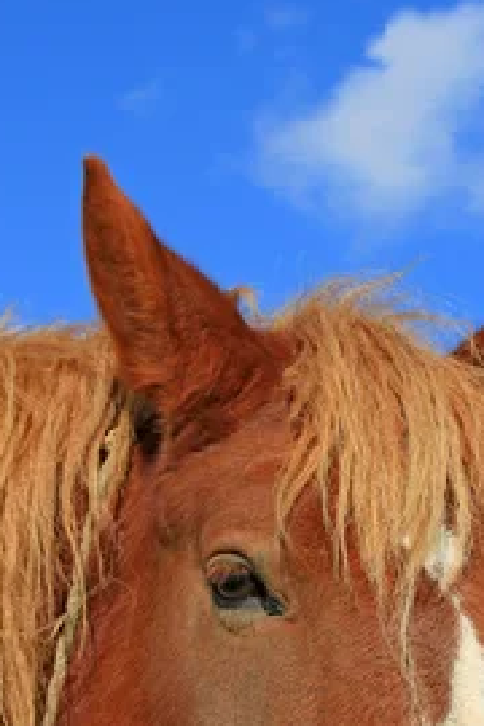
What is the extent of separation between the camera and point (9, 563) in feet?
15.6

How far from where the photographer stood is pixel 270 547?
443 cm

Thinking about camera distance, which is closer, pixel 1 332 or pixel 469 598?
pixel 469 598

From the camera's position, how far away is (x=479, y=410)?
490cm

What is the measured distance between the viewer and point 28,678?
4670 millimetres

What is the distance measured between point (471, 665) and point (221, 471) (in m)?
0.90

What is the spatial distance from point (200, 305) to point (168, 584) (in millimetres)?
754

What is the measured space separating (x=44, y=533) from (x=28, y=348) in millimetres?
680

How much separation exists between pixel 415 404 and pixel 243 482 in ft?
1.70

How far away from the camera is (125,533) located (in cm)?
486

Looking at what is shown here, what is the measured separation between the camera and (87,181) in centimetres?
477

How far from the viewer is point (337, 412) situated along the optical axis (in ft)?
15.5

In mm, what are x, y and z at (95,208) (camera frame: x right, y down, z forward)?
(-376, -395, 4769)

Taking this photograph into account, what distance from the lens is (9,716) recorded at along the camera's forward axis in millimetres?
4661

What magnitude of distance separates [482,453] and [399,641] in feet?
2.40

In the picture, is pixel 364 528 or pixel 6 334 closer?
pixel 364 528

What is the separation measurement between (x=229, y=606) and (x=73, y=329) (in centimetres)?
125

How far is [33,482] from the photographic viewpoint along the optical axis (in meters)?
4.85

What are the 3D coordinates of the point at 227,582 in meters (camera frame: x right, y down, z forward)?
(-0.04, 0.54, 4.46)

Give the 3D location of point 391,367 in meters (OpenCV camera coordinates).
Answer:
(0.40, 0.01, 4.94)
